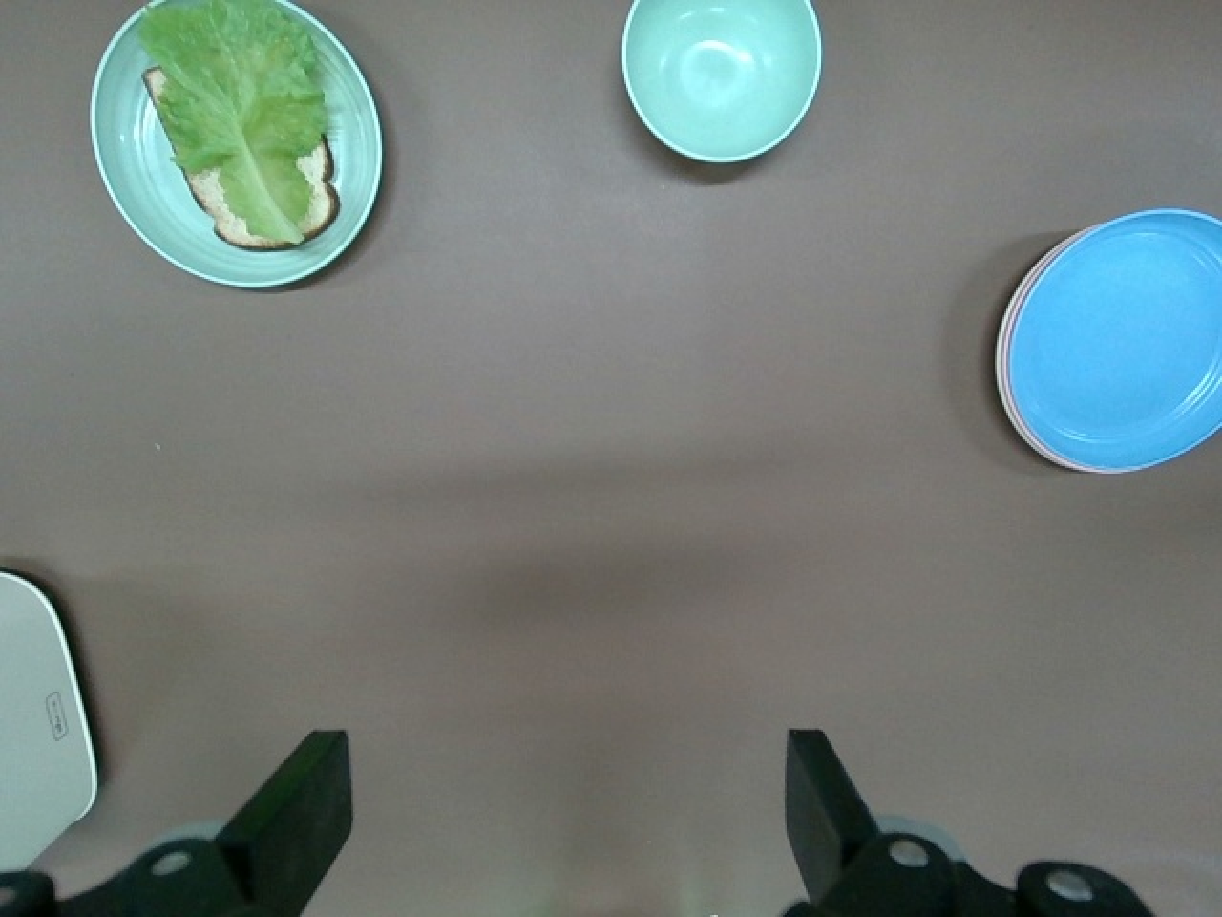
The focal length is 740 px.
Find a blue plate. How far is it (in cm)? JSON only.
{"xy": [1121, 337], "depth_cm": 58.5}
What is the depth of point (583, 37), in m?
0.533
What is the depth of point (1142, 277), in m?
0.574
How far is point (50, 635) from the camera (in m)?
0.600
